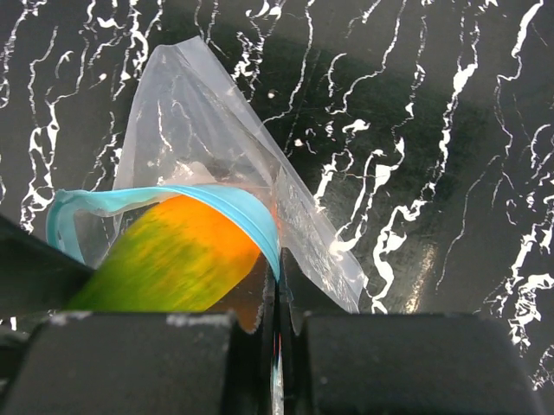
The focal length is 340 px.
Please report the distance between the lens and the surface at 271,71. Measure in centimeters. 30.1 centimeters
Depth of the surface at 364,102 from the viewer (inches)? 11.8 inches
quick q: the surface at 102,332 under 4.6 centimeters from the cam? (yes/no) Yes
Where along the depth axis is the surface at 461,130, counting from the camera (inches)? 11.7 inches
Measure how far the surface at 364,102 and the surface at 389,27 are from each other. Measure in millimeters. 69 millimeters
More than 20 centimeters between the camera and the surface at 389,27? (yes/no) Yes
